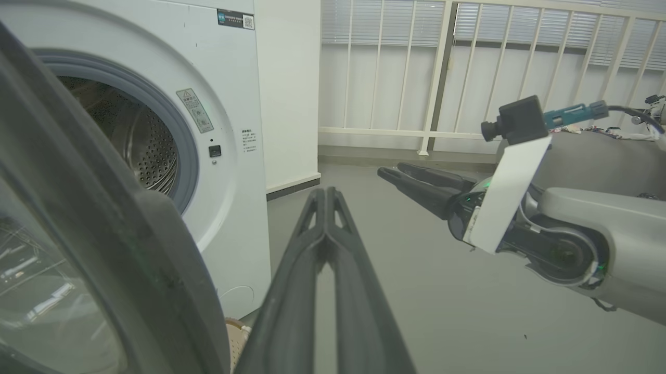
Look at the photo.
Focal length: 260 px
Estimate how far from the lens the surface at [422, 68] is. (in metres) about 1.711 metres
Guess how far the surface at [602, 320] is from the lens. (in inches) about 27.2 inches
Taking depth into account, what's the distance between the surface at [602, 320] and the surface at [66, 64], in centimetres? about 133.0 centimetres
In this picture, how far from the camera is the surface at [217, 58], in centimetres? about 44.2 centimetres
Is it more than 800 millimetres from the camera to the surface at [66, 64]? no
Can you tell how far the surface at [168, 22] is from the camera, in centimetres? about 38.2 centimetres
